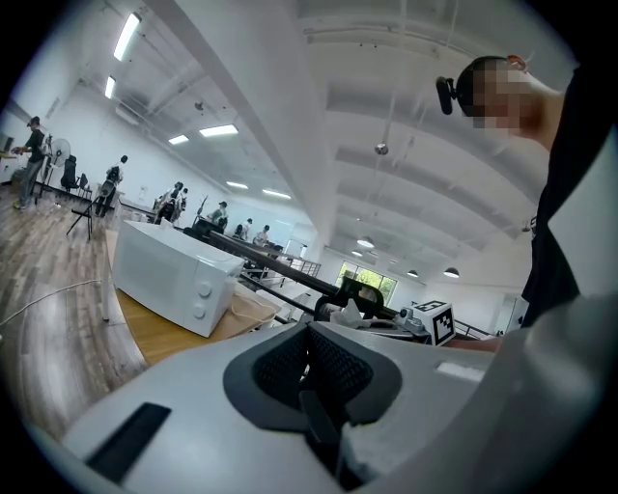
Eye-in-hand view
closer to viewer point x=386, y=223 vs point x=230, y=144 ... Point x=230, y=144.
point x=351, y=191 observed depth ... 13.7 feet.
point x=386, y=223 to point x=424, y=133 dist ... 11.9 feet.
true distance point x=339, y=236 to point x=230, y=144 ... 17.6 feet.
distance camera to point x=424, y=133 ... 5.4 feet.
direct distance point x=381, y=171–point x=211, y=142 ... 17.0 feet.
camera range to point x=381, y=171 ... 9.7 feet.
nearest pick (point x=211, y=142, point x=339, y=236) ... Point x=211, y=142.
